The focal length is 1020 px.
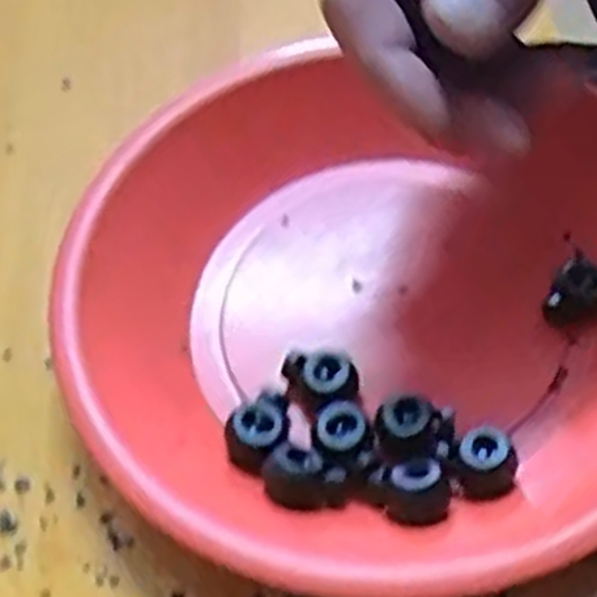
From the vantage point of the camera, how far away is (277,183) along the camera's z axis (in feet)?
1.170

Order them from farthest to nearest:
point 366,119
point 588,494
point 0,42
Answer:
point 0,42 → point 366,119 → point 588,494

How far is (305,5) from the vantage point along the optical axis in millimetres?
426

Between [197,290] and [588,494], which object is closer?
[588,494]

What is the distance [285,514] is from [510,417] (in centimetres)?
7.4

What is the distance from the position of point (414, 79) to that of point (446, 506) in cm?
11.5

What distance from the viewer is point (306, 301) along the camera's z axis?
1.078ft

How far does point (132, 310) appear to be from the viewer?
322 millimetres

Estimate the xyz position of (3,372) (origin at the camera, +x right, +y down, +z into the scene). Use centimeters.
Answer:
(-9.2, 2.3, 32.8)

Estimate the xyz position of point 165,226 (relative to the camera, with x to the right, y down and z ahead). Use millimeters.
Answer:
(-43, -23, 338)

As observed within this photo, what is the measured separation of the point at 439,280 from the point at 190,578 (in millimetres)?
121

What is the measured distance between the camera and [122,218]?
13.00 inches

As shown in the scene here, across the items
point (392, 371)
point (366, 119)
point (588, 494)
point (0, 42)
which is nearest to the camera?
point (588, 494)

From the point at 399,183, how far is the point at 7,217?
5.36 inches

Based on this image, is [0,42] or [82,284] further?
[0,42]

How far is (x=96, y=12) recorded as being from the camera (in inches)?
16.80

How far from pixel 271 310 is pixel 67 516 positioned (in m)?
0.087

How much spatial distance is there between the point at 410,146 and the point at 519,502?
0.465ft

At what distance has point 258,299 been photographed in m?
0.332

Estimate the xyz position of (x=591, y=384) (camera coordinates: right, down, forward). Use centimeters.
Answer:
(8.8, 2.6, 30.2)

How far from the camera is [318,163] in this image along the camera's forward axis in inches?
14.15

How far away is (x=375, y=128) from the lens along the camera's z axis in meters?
0.361

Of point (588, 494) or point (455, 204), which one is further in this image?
point (455, 204)
